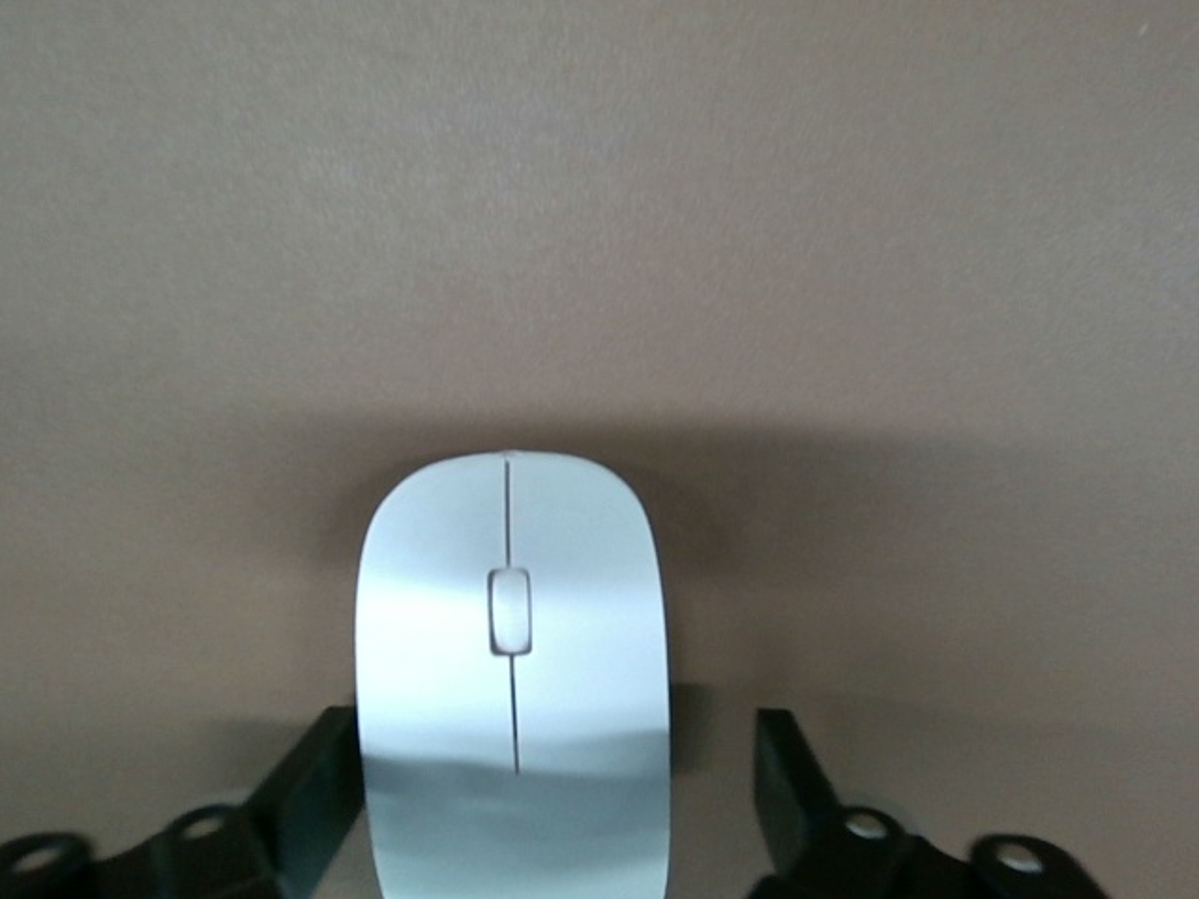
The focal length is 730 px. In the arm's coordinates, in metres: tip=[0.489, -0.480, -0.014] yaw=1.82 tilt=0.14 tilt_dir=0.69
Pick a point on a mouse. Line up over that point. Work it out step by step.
Mouse: pixel (512, 686)
Spot straight below the gripper: (559, 732)
Gap right in the image ≈ -0.008 m
Gap up in the image ≈ 0.026 m
Image right, in the arm's axes = (cos(yaw), sin(yaw)) = (cos(1.82), sin(1.82)) = (-0.247, 0.969)
Image up, in the arm's axes = (-sin(yaw), cos(yaw)) = (-0.969, -0.247)
Move = gap right × image right + gap up × image up = -0.008 × (-0.247, 0.969) + 0.026 × (-0.969, -0.247) = (-0.023, -0.014) m
Target = tip + move = (0.489, -0.480) + (-0.023, -0.014) = (0.466, -0.494) m
Length of the move = √((-0.023)² + (-0.014)²) = 0.027 m
Lined up already (within 0.02 m)? 0.027 ≥ 0.02, so no
